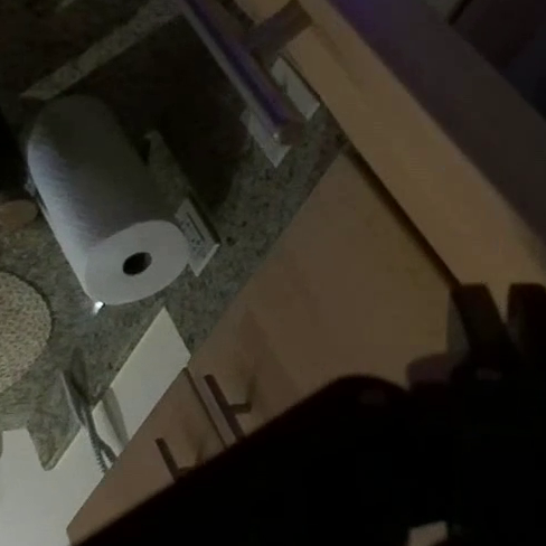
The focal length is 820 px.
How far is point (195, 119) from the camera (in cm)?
124.0
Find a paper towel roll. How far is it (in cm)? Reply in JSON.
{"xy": [110, 217], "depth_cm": 105.9}
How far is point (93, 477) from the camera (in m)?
1.382
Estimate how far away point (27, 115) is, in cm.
115.6
